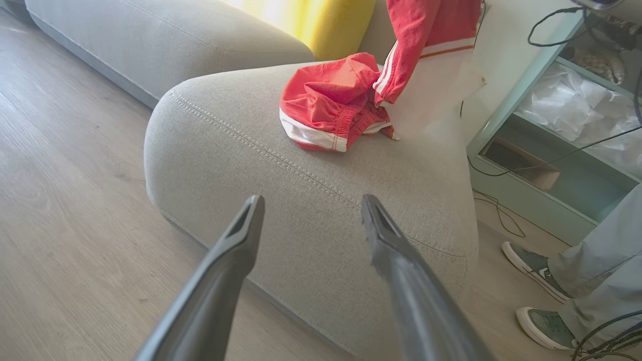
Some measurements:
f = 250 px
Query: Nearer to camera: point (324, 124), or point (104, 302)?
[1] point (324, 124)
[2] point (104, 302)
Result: [1]
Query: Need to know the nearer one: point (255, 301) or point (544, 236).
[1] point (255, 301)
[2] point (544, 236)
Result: [1]
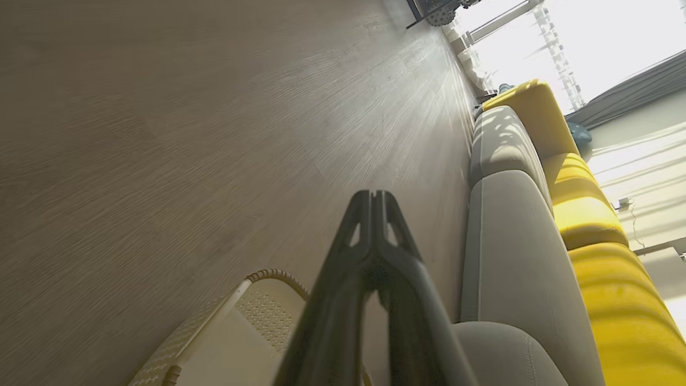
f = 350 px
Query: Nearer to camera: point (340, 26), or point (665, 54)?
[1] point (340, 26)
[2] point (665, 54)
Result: [1]
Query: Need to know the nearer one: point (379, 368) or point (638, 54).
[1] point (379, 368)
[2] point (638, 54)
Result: [1]
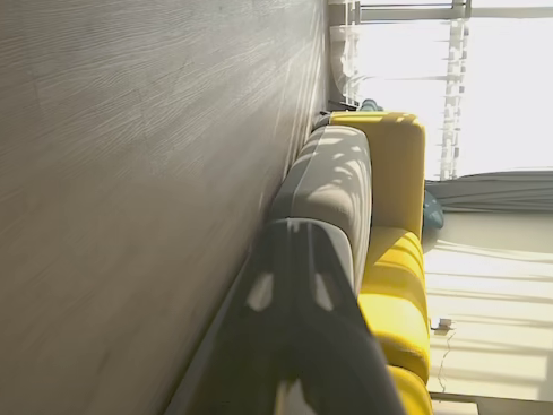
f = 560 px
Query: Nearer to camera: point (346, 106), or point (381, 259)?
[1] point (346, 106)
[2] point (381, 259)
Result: [2]
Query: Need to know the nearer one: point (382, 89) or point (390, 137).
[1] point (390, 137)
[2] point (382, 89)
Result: [1]
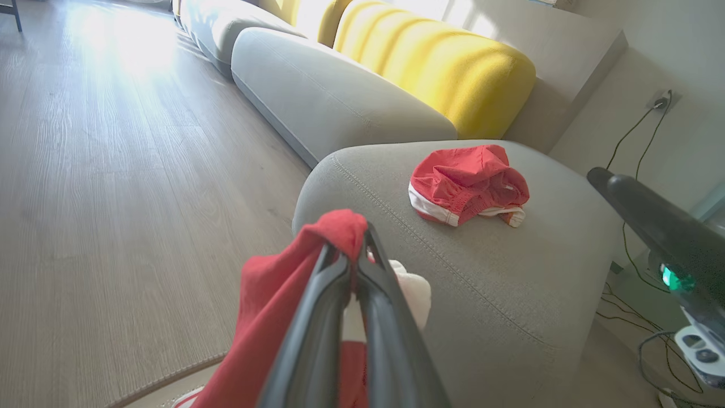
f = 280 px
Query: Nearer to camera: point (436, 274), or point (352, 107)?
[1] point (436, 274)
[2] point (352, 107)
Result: [1]
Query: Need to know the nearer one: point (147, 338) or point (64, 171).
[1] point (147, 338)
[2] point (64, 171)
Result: [1]
